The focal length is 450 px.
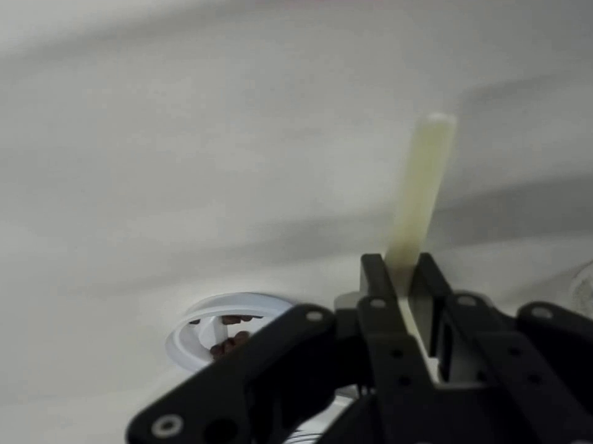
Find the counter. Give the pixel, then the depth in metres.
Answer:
(104,166), 0.184 metres

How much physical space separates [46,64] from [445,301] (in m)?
0.14

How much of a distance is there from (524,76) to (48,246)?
22.0 centimetres

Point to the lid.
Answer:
(240, 301)

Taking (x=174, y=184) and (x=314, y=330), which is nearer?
(x=314, y=330)

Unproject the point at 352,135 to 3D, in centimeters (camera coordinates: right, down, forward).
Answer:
(2.1, -3.2, 17.0)

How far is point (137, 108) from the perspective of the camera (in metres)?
0.16

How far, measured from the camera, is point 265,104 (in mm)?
160

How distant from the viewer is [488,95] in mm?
156

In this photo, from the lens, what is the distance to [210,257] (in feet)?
0.76

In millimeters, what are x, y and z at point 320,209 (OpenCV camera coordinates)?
(11, -6, 202)

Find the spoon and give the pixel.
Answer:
[422,179]

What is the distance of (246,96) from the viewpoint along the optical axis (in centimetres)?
15.7

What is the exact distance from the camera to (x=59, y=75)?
15.3 cm

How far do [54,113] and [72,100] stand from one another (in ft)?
0.03

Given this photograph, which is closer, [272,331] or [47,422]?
[272,331]

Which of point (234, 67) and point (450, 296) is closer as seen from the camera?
point (450, 296)

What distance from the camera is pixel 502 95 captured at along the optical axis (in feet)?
0.51

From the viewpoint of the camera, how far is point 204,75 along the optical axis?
0.497 feet

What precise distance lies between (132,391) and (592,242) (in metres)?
0.35
